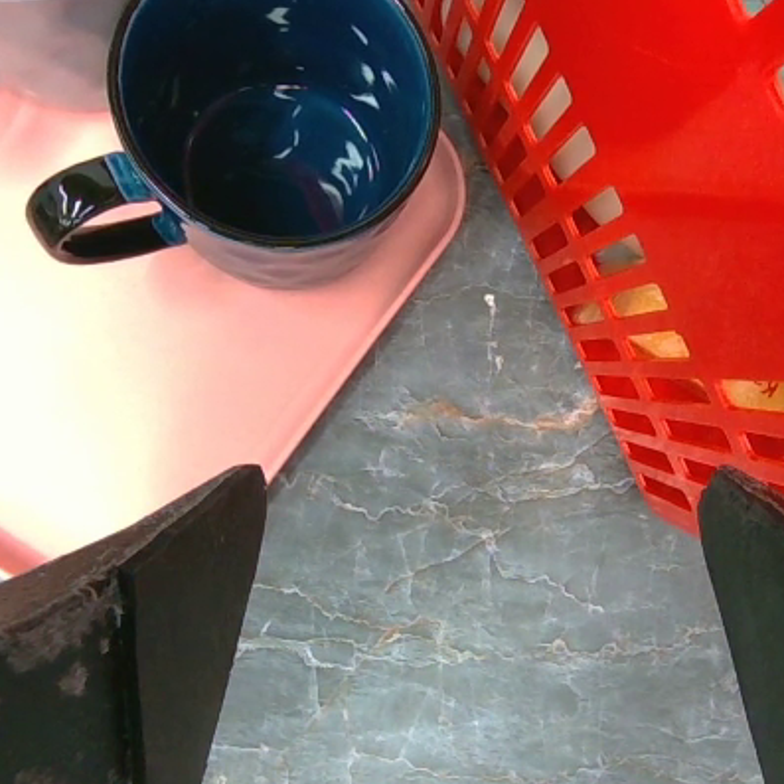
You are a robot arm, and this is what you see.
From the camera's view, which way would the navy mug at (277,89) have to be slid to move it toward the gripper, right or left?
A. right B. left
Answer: A. right
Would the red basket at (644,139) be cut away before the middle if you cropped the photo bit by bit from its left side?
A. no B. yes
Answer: A. no
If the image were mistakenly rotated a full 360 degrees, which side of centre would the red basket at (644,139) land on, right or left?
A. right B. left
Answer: A. right
